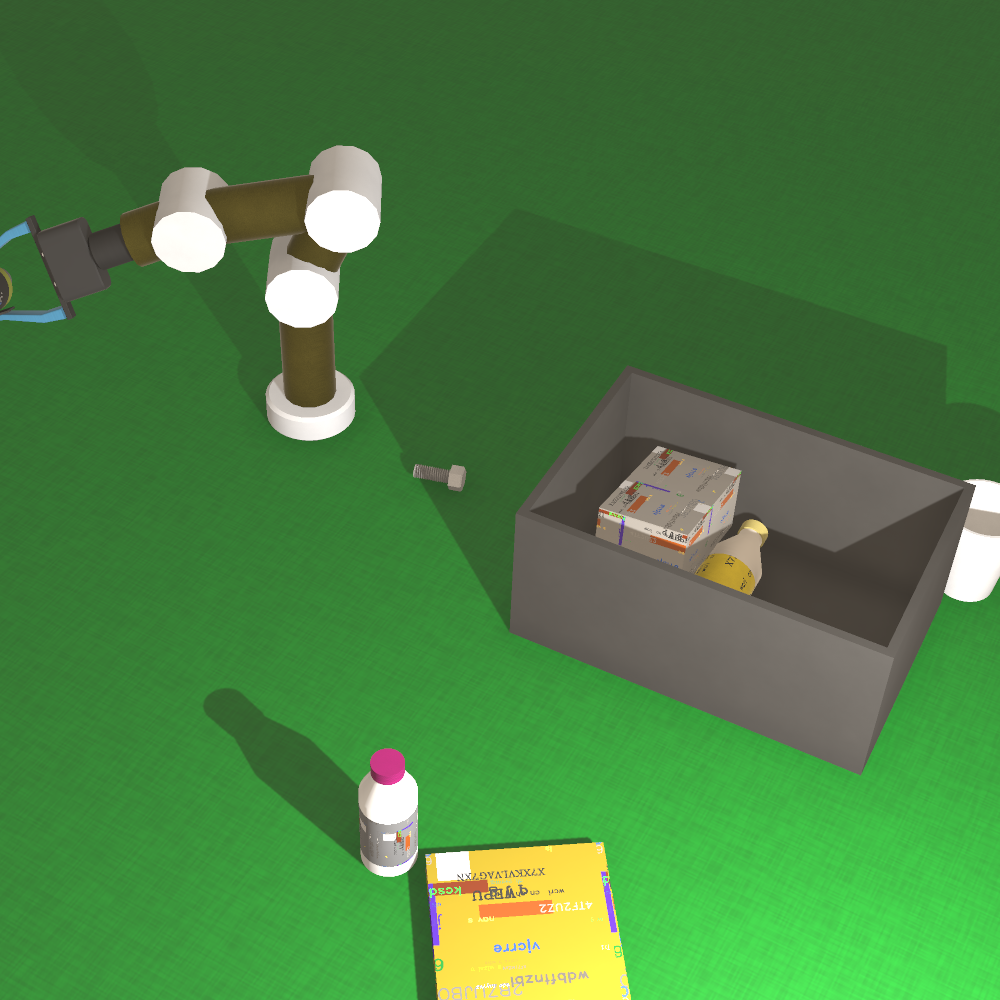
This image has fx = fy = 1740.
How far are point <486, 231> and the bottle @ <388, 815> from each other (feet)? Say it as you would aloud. Three feet.
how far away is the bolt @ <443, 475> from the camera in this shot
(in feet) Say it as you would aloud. Six feet.
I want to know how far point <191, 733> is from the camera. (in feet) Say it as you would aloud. Six feet.
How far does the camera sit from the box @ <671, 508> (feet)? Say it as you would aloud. Six feet.
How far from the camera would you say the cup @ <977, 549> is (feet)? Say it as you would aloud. Six feet.
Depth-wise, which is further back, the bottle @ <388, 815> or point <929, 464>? Point <929, 464>.
